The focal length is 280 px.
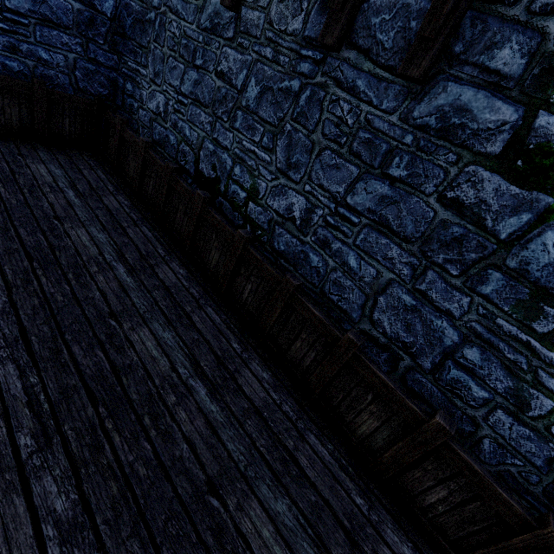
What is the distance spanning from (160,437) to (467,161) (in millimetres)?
3439

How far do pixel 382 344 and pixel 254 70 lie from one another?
3640mm

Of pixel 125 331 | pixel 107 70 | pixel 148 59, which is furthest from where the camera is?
pixel 107 70

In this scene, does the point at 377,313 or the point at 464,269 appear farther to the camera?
the point at 377,313

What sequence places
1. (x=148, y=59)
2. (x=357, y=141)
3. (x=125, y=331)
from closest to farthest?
(x=357, y=141) < (x=125, y=331) < (x=148, y=59)

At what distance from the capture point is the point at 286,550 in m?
2.12

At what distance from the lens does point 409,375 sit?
284 cm

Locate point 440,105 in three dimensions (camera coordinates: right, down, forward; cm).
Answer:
(137, -144, 232)

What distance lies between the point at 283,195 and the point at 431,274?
1.93m

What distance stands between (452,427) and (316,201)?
8.34 feet

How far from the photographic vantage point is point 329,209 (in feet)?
10.3

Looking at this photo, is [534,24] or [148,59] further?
[148,59]

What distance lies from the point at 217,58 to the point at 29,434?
185 inches

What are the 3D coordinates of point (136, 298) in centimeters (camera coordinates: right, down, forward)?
(-173, 26, 341)

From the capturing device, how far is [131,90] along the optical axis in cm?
543

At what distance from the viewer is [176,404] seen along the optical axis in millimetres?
2623

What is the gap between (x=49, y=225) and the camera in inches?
148

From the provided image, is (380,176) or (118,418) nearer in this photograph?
(118,418)

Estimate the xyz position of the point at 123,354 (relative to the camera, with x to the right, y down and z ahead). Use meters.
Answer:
(-1.55, 0.78, 2.79)

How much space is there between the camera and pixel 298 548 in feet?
7.09

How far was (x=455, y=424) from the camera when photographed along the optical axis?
240cm

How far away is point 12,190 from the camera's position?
4004 millimetres

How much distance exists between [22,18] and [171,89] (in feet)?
7.98
